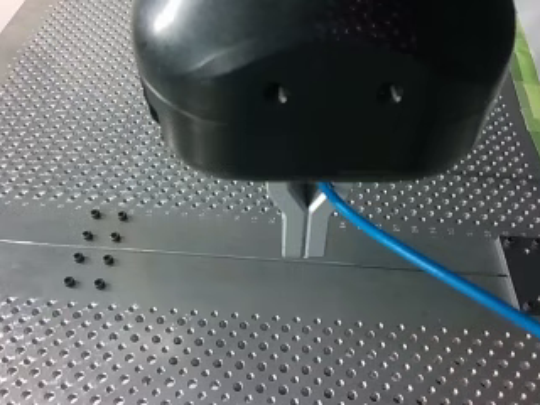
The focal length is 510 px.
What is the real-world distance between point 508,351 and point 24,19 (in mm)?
852

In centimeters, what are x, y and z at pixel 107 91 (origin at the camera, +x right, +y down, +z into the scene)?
(-23.0, -15.6, 72.9)

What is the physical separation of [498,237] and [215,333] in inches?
12.83

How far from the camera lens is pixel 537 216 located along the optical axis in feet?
1.940

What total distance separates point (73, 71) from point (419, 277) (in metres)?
0.565

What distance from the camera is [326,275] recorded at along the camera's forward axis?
0.527 m

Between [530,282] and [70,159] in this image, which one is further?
[70,159]

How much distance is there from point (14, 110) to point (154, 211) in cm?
27.6

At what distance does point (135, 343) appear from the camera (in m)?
0.470

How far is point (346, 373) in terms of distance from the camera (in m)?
0.461

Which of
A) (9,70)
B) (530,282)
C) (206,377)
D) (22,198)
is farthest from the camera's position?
(9,70)

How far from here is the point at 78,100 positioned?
2.338ft

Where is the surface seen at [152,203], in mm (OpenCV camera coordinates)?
(-135, 1, 589)

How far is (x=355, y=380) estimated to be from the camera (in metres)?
0.453

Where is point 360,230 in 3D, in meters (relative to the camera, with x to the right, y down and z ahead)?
(0.100, 0.031, 0.569)

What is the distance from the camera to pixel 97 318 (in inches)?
19.30

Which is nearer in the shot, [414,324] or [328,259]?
[414,324]

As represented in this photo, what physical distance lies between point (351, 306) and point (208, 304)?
142mm

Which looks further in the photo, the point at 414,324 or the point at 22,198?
the point at 22,198

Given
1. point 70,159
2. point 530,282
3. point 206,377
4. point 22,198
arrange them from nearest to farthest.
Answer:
point 206,377 → point 530,282 → point 22,198 → point 70,159

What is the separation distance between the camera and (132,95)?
0.724 meters

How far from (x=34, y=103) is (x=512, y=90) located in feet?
2.219

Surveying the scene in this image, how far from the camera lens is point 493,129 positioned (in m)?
0.695
